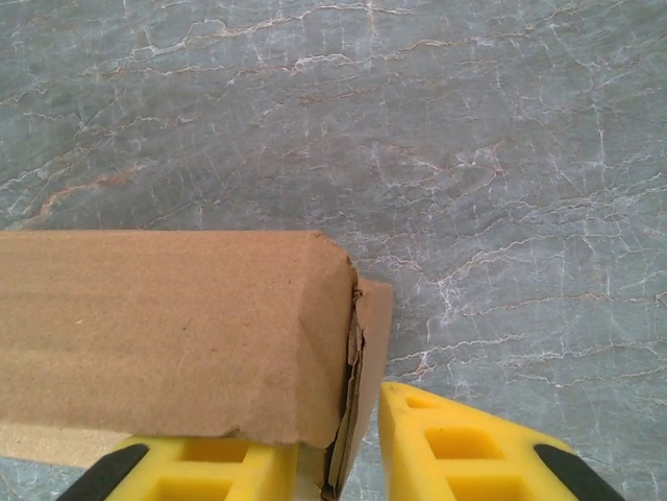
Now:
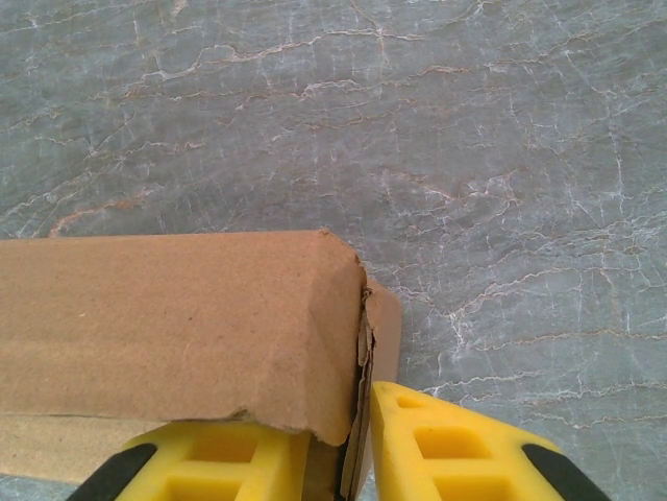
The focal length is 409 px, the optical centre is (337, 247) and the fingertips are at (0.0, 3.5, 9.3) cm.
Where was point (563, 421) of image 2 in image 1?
[546, 381]
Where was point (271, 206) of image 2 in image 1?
[263, 179]
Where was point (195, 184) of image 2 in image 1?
[187, 158]
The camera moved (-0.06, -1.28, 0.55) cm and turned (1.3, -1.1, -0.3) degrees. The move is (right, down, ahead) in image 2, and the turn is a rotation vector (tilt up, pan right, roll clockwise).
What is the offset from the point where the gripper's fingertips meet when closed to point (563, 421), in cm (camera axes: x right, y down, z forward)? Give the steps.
In image 1: (546, 381)
Lens distortion: small
Without the rotation = (546, 381) rotated by (-1.3, 1.1, 0.3) degrees = (557, 394)
Disparity in y = 394 − 421 = -27 px
Pixels from centre = 394 − 247 = 147 px
Depth = (focal length × move down − pixels from centre × move ahead) ÷ disparity = (409 × (-1.28) − 147 × 0.55) ÷ (-27) = (-523.52 − 80.85) ÷ (-27) = -604.37 ÷ (-27) = 22.4 cm
Right of the camera ≈ 12.5 cm
Down from the camera ≈ 9.7 cm
From the fingertips = (right, down, depth) − fingertips = (12.5, 9.7, 22.4) − (0.0, 3.5, 9.3) = (12.5, 6.2, 13.1) cm
Between the fingers? no
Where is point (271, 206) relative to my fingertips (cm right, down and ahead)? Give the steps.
In image 1: (263, 179)
Lens distortion: small
Without the rotation = (263, 179) rotated by (-1.3, 1.1, 0.3) degrees = (272, 188)
Disparity in y = 188 − 206 = -18 px
Pixels from centre = 188 − 247 = -59 px
Depth = (focal length × move down − pixels from centre × move ahead) ÷ disparity = (409 × (-1.28) − (-59) × 0.55) ÷ (-18) = (-523.52 − (-32.45)) ÷ (-18) = -491.07 ÷ (-18) = 27.3 cm
Right of the camera = (x − centre x) × depth ÷ focal length = (271 − 337) × 27.3 ÷ 409 = -4.4 cm
Down from the camera = (y − centre y) × depth ÷ focal length = (206 − 247) × 27.3 ÷ 409 = -2.7 cm
From the fingertips = (right, down, depth) − fingertips = (-4.4, -2.7, 27.3) − (0.0, 3.5, 9.3) = (-4.4, -6.2, 18.0) cm
Between the fingers? no
